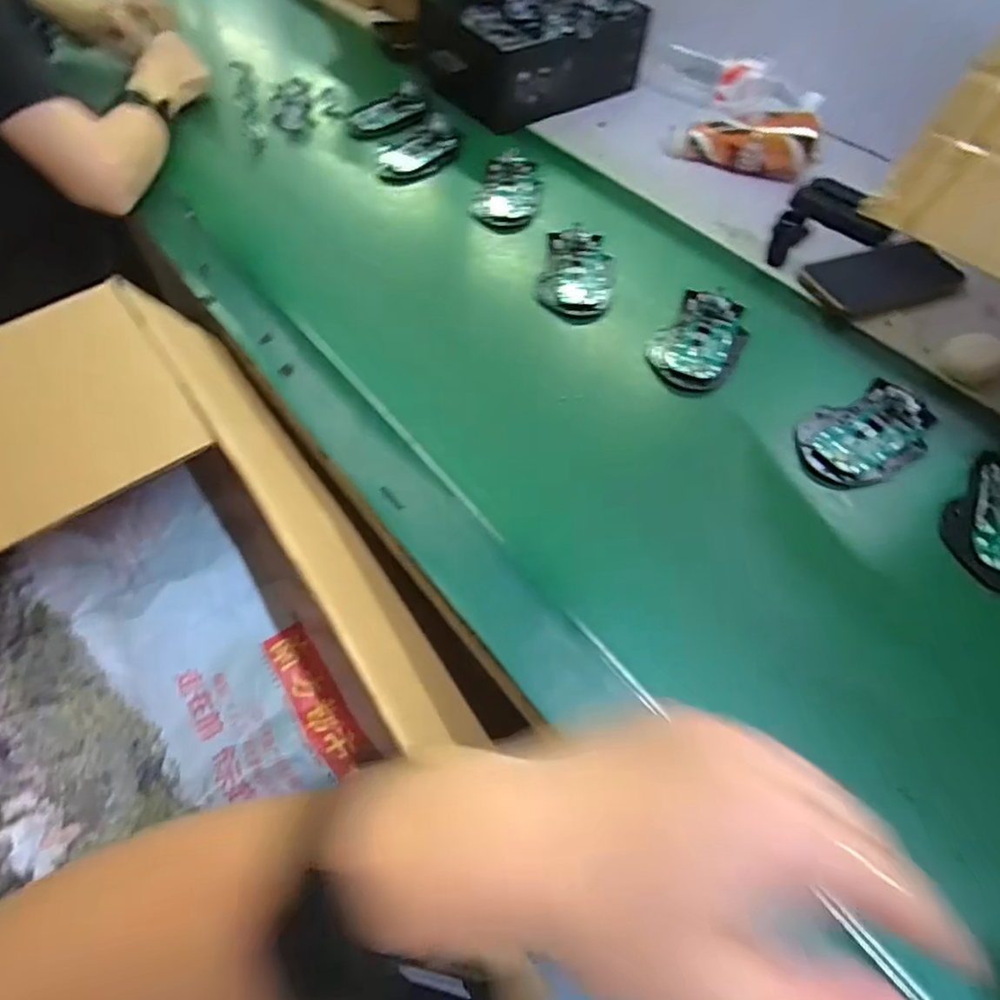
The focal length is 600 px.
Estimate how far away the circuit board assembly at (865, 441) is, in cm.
46.9
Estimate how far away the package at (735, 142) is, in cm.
67.7
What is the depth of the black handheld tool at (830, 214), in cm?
61.1
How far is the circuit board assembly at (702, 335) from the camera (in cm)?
52.8
